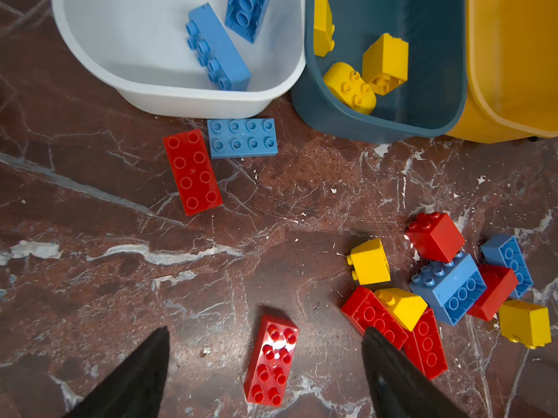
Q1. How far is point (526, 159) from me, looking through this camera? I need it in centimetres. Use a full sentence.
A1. Looking through the camera, point (526, 159) is about 35 cm away.

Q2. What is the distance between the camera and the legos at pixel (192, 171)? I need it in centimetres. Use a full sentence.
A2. Relative to the camera, the legos at pixel (192, 171) sits at a depth of 19 cm.

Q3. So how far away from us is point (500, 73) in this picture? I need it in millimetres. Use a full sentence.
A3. The estimated depth of point (500, 73) from the camera is 336 mm.

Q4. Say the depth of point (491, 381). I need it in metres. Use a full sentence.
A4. Point (491, 381) appears at a camera distance of 0.31 m.

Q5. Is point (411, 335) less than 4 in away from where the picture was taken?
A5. No

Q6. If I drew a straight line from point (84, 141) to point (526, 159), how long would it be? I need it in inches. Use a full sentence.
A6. From point (84, 141) to point (526, 159) it is 21 in.

